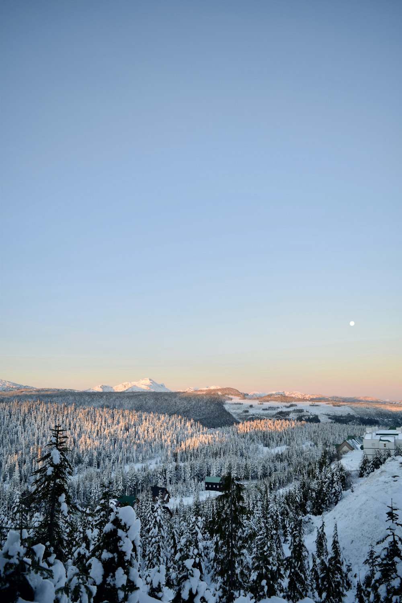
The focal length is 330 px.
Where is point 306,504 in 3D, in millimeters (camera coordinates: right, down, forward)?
(20400, 39058, 63438)

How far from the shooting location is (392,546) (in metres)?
18.8

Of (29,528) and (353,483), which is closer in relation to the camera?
(29,528)

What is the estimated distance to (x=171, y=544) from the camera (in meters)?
42.2

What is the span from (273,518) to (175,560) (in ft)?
96.7

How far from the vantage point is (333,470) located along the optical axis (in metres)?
76.2

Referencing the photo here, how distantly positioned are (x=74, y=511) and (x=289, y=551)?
37526mm

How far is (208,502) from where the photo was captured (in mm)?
66625

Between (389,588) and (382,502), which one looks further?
(382,502)

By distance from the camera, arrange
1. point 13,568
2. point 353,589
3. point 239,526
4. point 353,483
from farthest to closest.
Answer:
1. point 353,483
2. point 353,589
3. point 239,526
4. point 13,568

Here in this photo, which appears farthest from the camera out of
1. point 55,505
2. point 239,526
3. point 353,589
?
point 353,589

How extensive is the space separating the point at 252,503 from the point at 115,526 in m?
60.9

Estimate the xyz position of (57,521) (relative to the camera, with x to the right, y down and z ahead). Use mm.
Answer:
(-7790, 11986, 17906)

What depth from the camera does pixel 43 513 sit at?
1750 centimetres

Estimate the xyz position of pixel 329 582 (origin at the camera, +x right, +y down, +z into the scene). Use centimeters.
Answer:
(1002, 2198, 2578)

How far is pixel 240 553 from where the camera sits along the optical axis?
2289cm

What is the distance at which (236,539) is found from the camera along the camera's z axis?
22.5m

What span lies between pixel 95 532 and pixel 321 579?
61.8 ft

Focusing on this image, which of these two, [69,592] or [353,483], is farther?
[353,483]

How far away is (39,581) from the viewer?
5.78 m

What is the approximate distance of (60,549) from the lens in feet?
56.6

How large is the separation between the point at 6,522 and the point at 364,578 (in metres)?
36.5

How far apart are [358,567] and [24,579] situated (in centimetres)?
4125
